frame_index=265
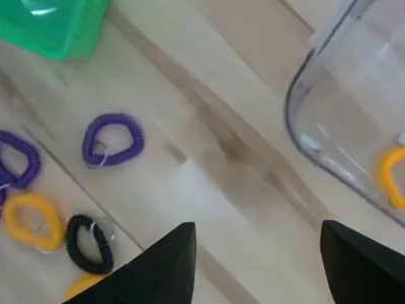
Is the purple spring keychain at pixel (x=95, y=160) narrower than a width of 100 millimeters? Yes
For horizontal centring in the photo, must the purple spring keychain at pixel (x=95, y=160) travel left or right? Right
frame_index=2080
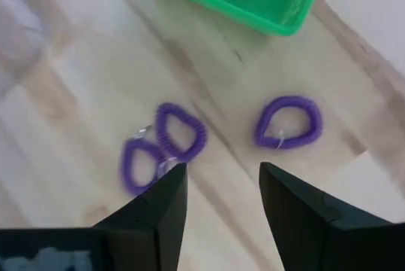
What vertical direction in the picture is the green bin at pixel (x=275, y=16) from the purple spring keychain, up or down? Up
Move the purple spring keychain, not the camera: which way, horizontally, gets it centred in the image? Left
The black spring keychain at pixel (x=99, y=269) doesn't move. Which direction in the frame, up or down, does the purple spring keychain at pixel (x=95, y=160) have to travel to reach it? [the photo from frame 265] Down
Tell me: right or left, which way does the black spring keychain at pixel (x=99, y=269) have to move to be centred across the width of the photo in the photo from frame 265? Right
